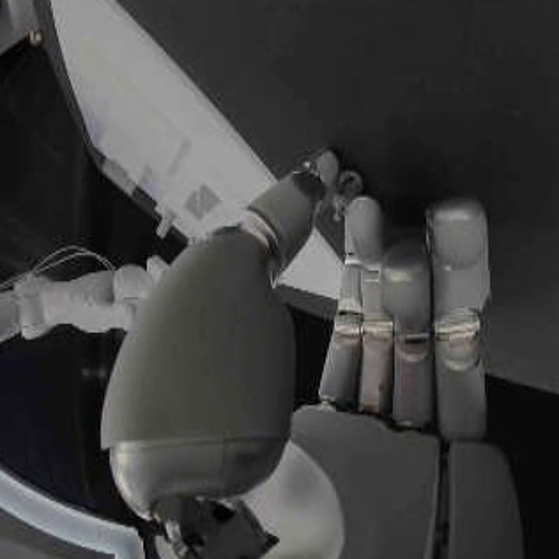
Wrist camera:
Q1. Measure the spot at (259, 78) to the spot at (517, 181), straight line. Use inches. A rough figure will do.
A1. About 5in apart.

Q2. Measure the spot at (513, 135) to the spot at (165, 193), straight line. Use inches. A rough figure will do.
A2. About 15in apart.

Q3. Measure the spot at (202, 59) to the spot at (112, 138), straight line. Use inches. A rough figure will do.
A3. About 9in apart.

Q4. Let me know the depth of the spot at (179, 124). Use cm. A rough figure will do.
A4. Looks like 17cm.

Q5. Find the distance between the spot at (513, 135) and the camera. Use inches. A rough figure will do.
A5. It's roughly 2in from the lens.

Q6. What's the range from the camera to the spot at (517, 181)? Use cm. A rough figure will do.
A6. 7cm from the camera.

